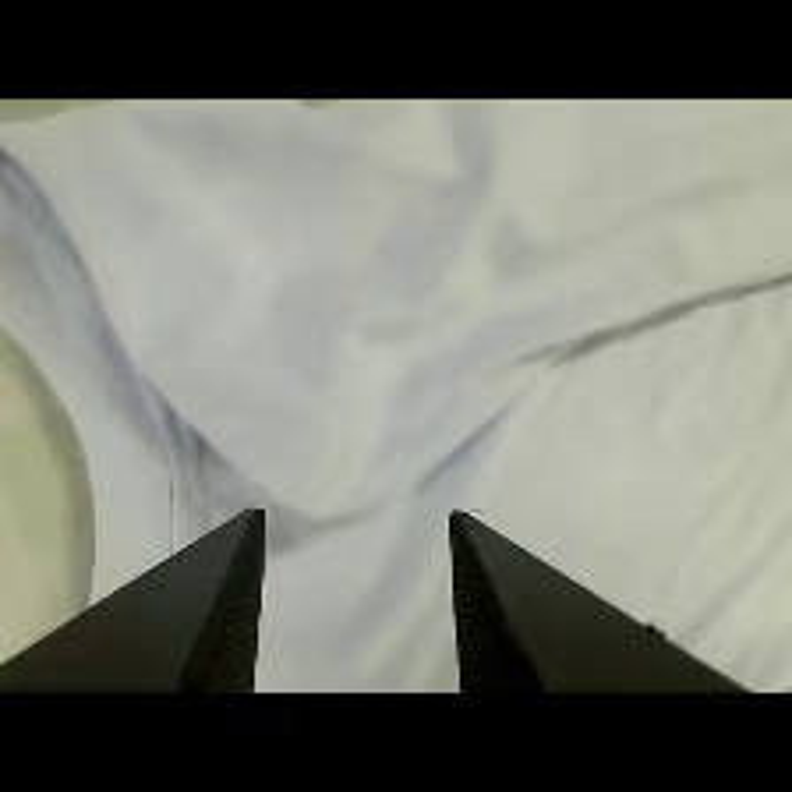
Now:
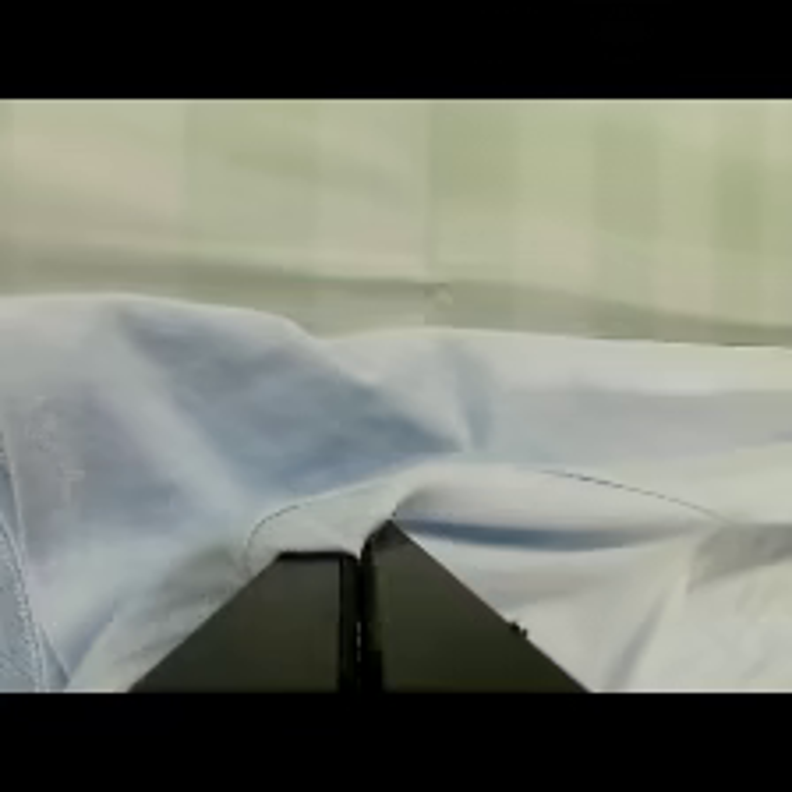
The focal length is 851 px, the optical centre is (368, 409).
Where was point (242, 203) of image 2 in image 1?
out of view
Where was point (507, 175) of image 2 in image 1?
out of view
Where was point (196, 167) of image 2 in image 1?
out of view
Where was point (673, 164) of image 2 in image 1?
out of view
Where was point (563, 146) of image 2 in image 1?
out of view
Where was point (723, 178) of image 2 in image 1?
out of view
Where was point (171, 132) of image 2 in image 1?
out of view
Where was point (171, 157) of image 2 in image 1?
out of view
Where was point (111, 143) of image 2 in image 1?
out of view
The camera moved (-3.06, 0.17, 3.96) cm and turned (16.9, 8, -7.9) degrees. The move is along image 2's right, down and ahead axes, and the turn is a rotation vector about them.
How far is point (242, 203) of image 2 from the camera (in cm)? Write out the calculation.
Same point in image 1: out of view, so can't triangulate
Estimated depth ≈ 21.4 cm
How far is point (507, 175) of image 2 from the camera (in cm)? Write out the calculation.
Same point in image 1: out of view, so can't triangulate
Estimated depth ≈ 27.0 cm
